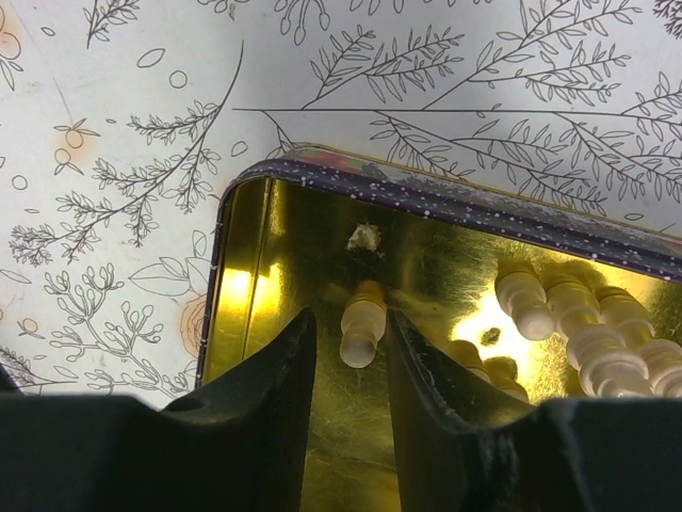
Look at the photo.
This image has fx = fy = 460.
Question: Now determine: point column 467, row 205 or point column 17, row 200, which is farther from the camera?
Answer: point column 17, row 200

Question: What's the depth of point column 156, row 50 in this frame? Answer in centimeters. A rough figure will do. Digits only.
Answer: 16

Question: Say whether point column 252, row 152 is located less than 8 cm from the camera that shot this. True or false?
Answer: false

Question: How far into the scene is point column 68, row 352, counting from the camera? Answer in centimeters. A rough figure will do. Digits only.
Answer: 20

Question: Now find how far point column 68, row 352 is from point column 367, row 267. Answer in centimeters. A rough figure will do. Digits only.
Answer: 14

Question: Which is farther from the spot the photo was taken from, point column 367, row 267 or point column 53, row 265?
Answer: point column 53, row 265

